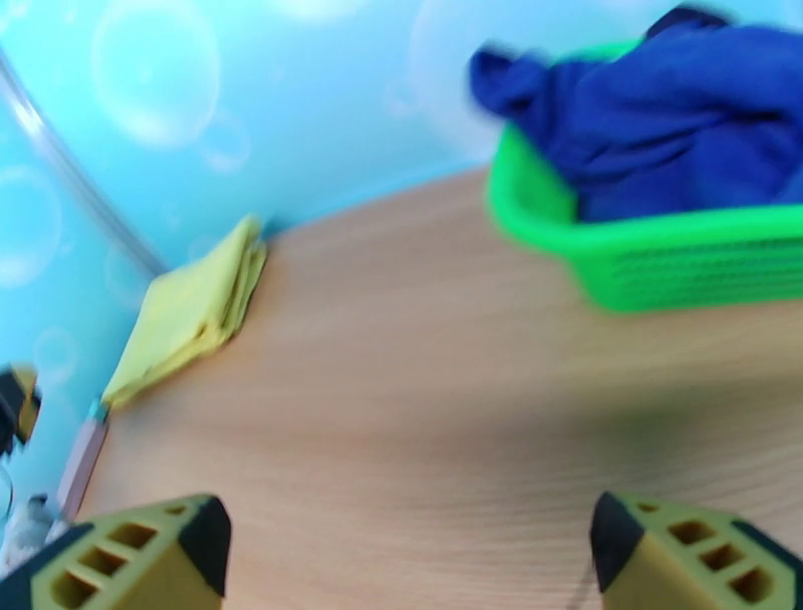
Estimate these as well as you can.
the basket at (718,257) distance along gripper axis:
0.10 m
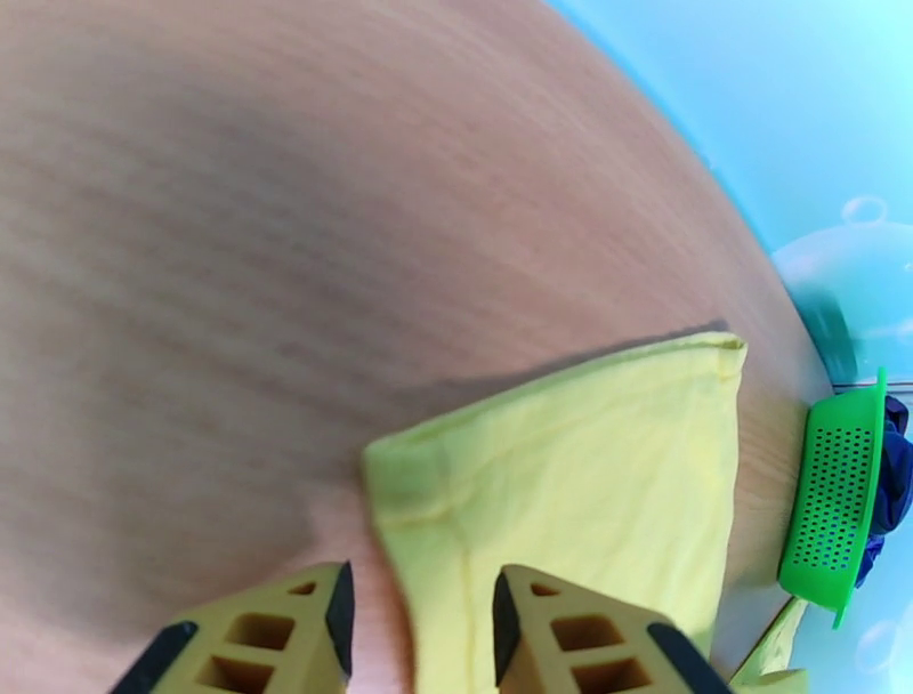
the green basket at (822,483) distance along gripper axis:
0.16 m
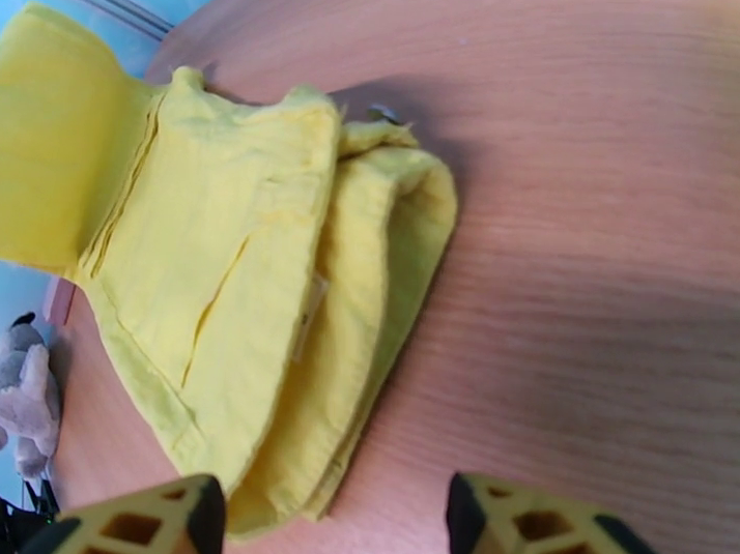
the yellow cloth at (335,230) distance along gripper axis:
0.08 m
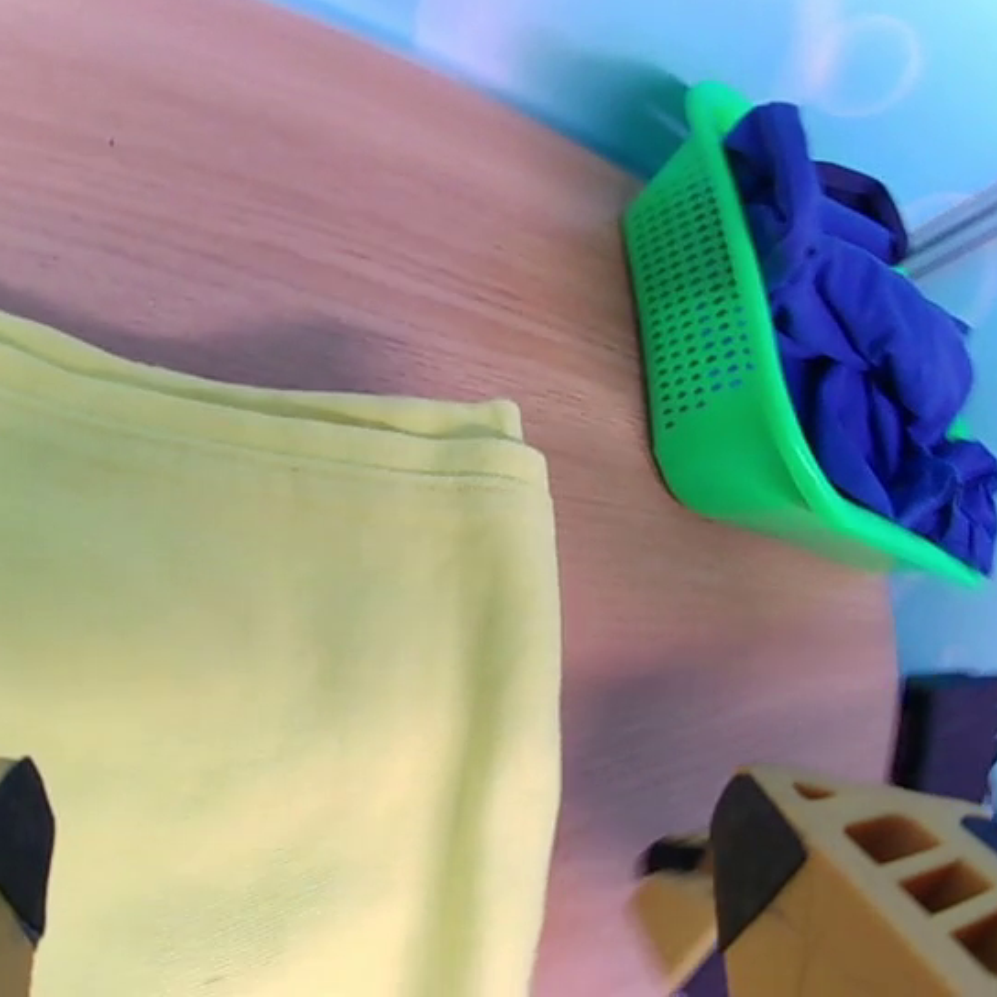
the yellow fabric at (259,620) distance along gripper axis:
0.13 m
